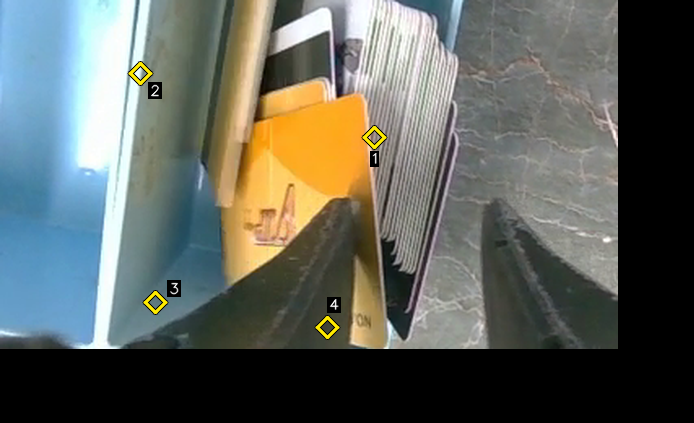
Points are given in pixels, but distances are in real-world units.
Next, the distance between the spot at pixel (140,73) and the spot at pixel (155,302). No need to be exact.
74mm
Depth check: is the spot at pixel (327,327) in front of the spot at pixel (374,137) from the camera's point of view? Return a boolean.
true
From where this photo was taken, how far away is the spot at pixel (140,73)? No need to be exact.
176mm
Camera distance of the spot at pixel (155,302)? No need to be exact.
218mm
